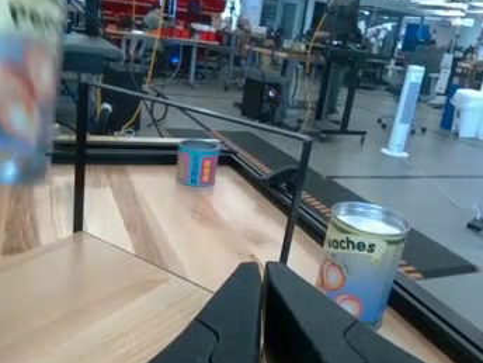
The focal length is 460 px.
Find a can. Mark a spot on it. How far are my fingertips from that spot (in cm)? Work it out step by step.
Where the fingertips would meet: pixel (261, 284), depth: about 10.9 cm
Can: pixel (368, 231), depth: about 37.9 cm
Forward = object depth - fingertip depth = 37.9 - 10.9 = 27.0 cm
Right of the fingertips: about 11.5 cm
Down from the fingertips: about 0.2 cm
Distance = sqrt(forward^2 + right^2 + down^2) = sqrt(27.0^2 + 11.5^2 + 0.2^2) = 29.3 cm
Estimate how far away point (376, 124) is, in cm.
538.2
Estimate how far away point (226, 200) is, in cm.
67.2
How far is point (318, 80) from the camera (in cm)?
474.5
